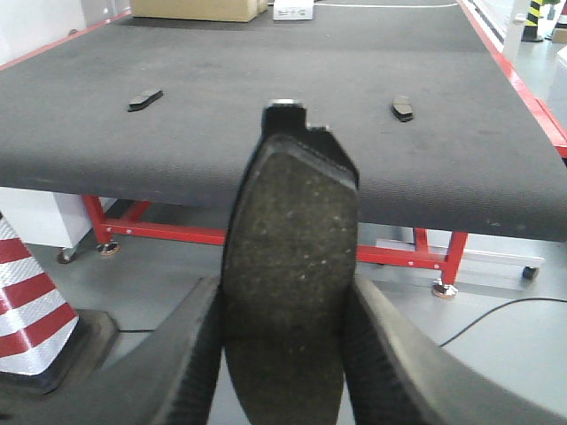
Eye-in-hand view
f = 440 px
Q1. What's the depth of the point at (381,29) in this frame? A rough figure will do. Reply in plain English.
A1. The distance from the camera to the point at (381,29) is 1.4 meters.

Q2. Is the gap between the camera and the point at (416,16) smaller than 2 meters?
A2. Yes.

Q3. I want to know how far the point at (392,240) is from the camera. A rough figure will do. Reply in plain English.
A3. The depth of the point at (392,240) is 1.7 meters.

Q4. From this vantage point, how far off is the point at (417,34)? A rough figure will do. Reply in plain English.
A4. From where the picture was taken, the point at (417,34) is about 1.4 meters away.

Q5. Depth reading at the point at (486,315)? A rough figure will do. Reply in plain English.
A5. The distance between the lens and the point at (486,315) is 1.5 meters.

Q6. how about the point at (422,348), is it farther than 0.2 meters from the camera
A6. No.

